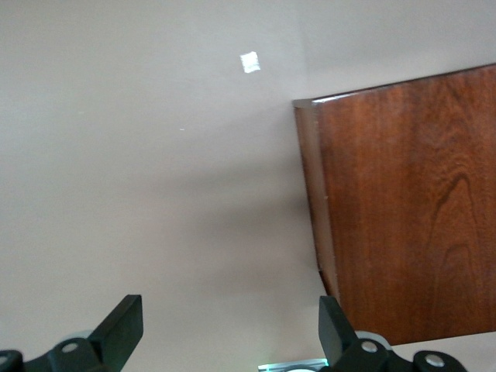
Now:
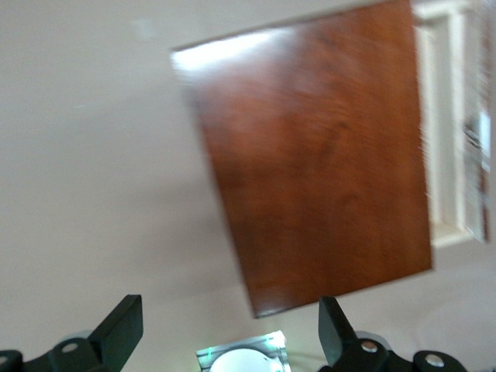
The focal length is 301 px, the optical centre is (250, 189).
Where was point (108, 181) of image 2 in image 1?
[198, 200]
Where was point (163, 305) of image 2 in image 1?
[233, 321]
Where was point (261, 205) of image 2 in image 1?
[370, 246]
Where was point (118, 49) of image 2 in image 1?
[224, 80]
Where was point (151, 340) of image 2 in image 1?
[218, 352]
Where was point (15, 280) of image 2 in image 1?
[105, 282]
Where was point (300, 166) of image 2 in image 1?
[413, 212]
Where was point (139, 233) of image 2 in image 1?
[221, 251]
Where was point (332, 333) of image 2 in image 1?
on the gripper
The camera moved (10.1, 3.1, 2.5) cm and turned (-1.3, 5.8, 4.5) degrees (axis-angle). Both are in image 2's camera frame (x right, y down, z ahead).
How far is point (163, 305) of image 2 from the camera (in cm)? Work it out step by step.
Match in image 1: (233, 321)
Lens distortion: small
With the camera's turn undone = (233, 321) rotated by (1.3, -5.8, -4.5) degrees = (213, 316)
Disparity in x = 213 - 163 = 50 px
Pixels from centre = 213 - 250 = -37 px
Depth = (focal length × move right - pixels from centre × move ahead) / disparity = (301 × 10.1 - (-37) × 2.5) / 50 = (3040.1 - (-92.5)) / 50 = 3132.6 / 50 = 62.7 cm
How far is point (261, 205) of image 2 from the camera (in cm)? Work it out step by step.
Match in image 1: (370, 246)
Lens distortion: small
With the camera's turn undone = (370, 246) rotated by (1.3, -5.8, -4.5) degrees = (339, 229)
Disparity in x = 339 - 261 = 78 px
Pixels from centre = 339 - 250 = 89 px
Depth = (focal length × move right - pixels from centre × move ahead) / disparity = (301 × 10.1 - 89 × 2.5) / 78 = (3040.1 - 222.5) / 78 = 2817.6 / 78 = 36.1 cm
